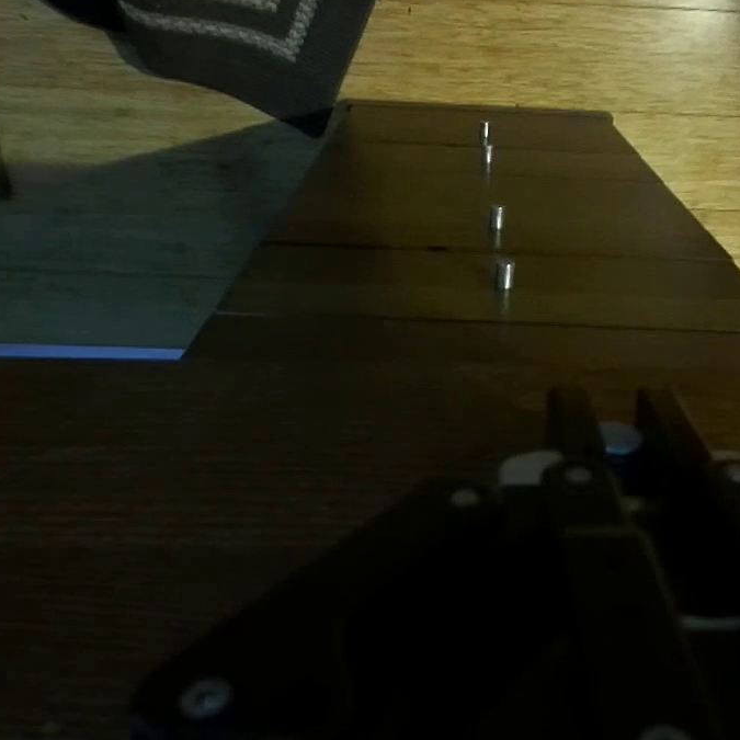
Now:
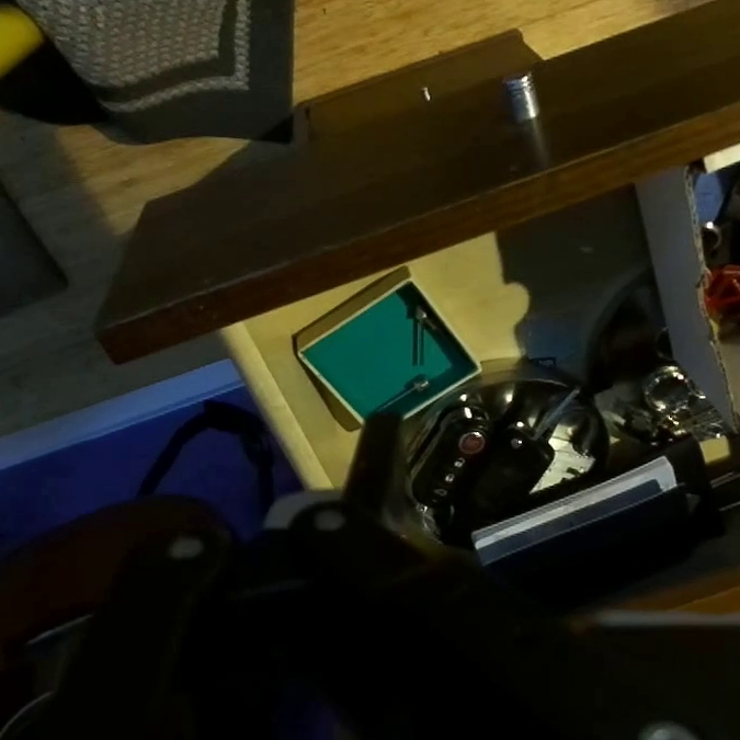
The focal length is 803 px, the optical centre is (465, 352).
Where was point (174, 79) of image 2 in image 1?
[215, 14]
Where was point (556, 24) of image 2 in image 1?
[652, 125]
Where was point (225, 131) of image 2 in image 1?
[251, 97]
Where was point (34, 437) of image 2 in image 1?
out of view
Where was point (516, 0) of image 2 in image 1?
[619, 82]
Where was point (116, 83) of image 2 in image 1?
out of view
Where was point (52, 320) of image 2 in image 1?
out of view
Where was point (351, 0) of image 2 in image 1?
[442, 12]
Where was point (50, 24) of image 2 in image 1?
out of view
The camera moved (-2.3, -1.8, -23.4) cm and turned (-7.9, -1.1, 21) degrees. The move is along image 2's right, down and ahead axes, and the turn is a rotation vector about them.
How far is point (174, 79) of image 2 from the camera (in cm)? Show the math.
In image 1: (215, 14)
Lens distortion: small
With the camera's turn undone = (215, 14) rotated by (7.9, 1.1, -21) degrees = (86, 0)
Parallax in x = 86 - 174 = -88 px
Pixels from centre = 86 - 465 = -379 px
Depth = (focal length · move right - pixels from centre · move ahead) / parallax = (803 · (-2.3) - (-379) · (-23.4)) / (-88) = (-1846.9 - 8868.6) / (-88) = -10715.5 / (-88) = 121.8 cm
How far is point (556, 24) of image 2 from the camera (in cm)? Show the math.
In image 1: (652, 125)
Lens distortion: small
With the camera's turn undone = (652, 125) rotated by (7.9, 1.1, -21) degrees = (558, -58)
Parallax in y = -58 - 24 = -82 px
Pixels from centre = -58 - 352 = -410 px
Depth = (focal length · move down - pixels from centre · move ahead) / parallax = (803 · (-1.8) - (-410) · (-23.4)) / (-82) = (-1445.4 - 9594) / (-82) = -11039.4 / (-82) = 134.6 cm
